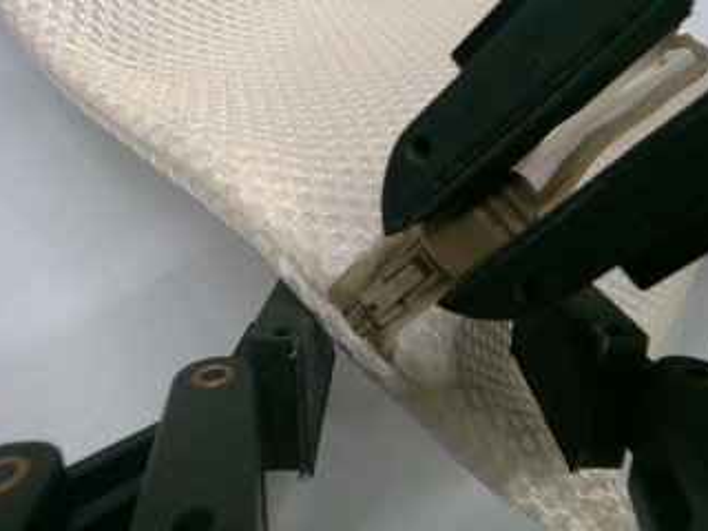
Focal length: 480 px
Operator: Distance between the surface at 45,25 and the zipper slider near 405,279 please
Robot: 9.3 cm
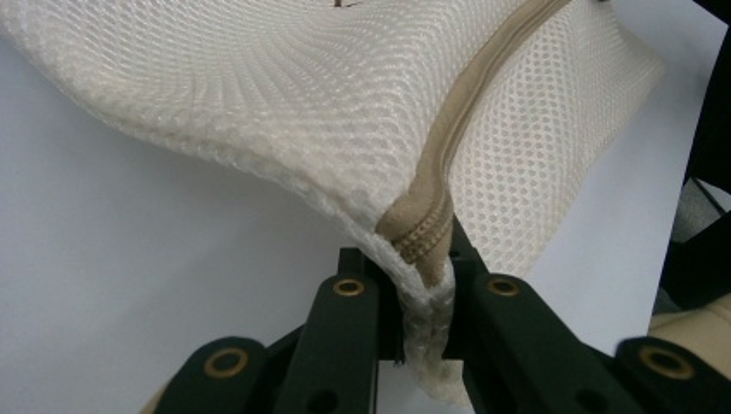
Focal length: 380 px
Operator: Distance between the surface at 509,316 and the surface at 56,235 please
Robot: 13.3 cm
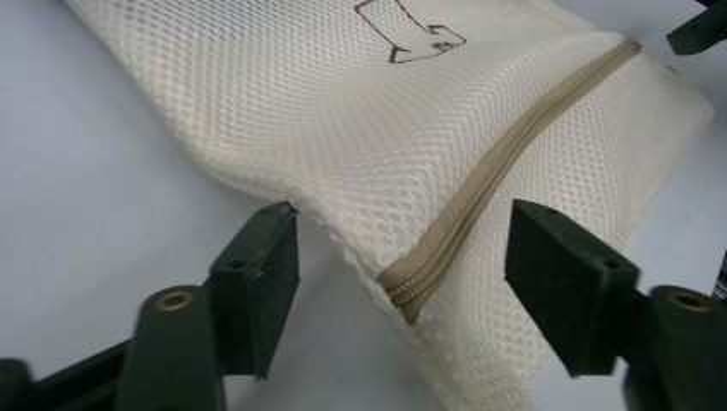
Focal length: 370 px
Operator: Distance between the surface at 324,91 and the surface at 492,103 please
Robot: 7.6 cm
